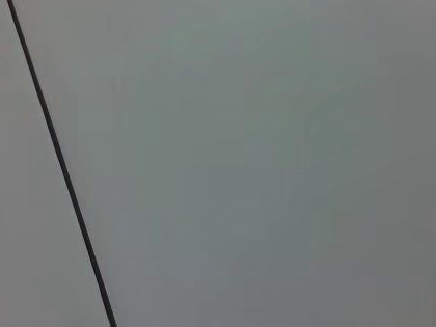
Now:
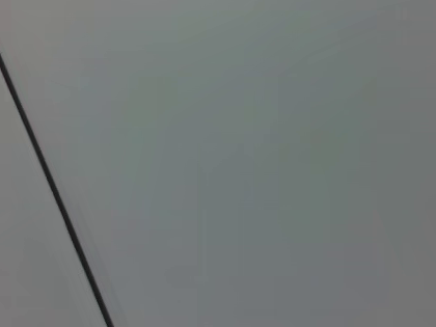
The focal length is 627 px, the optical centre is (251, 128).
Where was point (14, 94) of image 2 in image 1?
[63, 165]
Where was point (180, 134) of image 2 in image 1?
[214, 210]
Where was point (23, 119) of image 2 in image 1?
[69, 189]
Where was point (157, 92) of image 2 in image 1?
[195, 169]
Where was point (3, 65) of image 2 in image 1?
[55, 137]
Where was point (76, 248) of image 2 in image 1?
[110, 317]
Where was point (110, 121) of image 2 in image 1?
[150, 195]
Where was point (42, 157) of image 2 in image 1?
[84, 226]
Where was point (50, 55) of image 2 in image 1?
[98, 129]
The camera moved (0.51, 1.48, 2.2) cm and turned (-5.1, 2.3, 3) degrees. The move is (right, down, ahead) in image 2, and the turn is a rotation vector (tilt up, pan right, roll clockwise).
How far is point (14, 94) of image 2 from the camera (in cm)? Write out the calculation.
Match in image 1: (63, 165)
Lens distortion: small
Corrected for the turn = (63, 165) rotated by (5.1, -2.3, -3) degrees = (36, 120)
Shift in y = 120 - 94 = 26 px
Pixels from centre = 120 - 128 = -8 px
Depth = (focal length * move down - pixels from centre * move ahead) / shift = (627 * 1.48 - (-8) * 2.2) / 26 = (927.96 - (-17.6)) / 26 = 945.56 / 26 = 36.4 cm
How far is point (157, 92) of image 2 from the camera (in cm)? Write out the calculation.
Match in image 1: (195, 169)
Lens distortion: small
Corrected for the turn = (195, 169) rotated by (5.1, -2.3, -3) degrees = (170, 117)
Shift in y = 117 - 92 = 25 px
Pixels from centre = 117 - 128 = -11 px
Depth = (focal length * move down - pixels from centre * move ahead) / shift = (627 * 1.48 - (-11) * 2.2) / 25 = (927.96 - (-24.2)) / 25 = 952.16 / 25 = 38.1 cm
